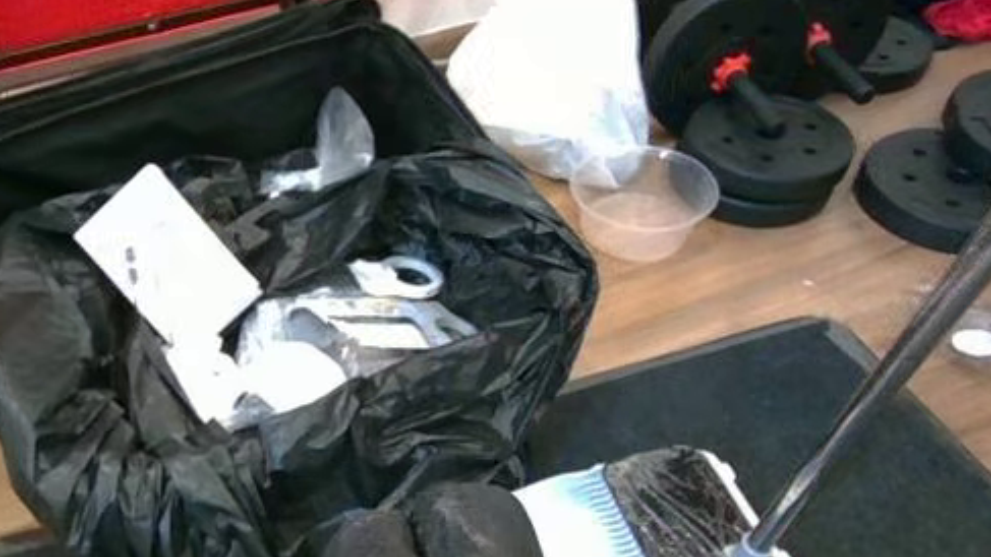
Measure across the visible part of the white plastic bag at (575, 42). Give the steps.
Physical size ≈ 21.7 cm
Edges: (462, 42), (637, 42)
Size in pixels = 637 − 462 = 175 px
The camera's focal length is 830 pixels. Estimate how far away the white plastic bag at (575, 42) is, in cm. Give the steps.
Depth = focal length × physical size / size in pixels = 830 × 21.7 / 175 = 102.9 cm
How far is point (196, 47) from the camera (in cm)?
75.1
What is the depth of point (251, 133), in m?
0.833
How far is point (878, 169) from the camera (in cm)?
101.4
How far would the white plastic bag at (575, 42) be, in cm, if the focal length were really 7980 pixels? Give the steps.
Depth = focal length × physical size / size in pixels = 7980 × 21.7 / 175 = 989.5 cm
